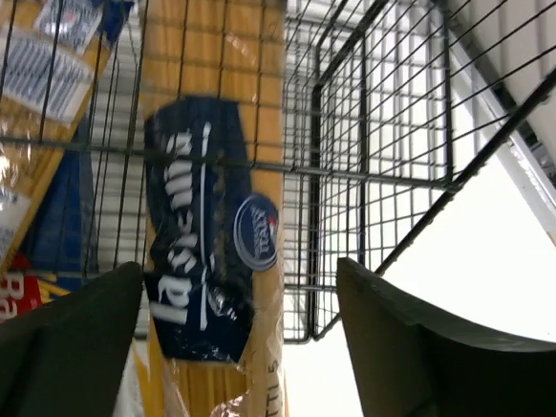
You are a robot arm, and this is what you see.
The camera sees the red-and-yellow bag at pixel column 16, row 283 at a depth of 20 cm.
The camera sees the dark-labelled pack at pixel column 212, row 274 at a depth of 14 cm.
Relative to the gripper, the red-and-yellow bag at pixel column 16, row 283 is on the left.
